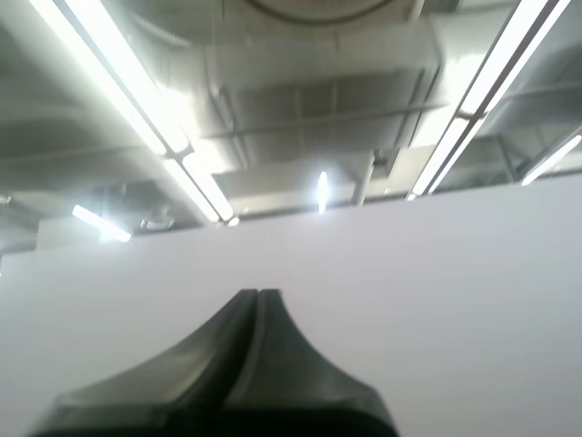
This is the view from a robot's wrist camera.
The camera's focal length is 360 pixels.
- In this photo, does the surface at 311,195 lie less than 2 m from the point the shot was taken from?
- no
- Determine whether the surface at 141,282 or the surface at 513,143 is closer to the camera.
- the surface at 141,282
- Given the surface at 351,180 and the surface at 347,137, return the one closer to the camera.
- the surface at 347,137
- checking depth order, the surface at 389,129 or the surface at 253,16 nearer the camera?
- the surface at 253,16
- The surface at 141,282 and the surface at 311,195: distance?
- 2.99 m
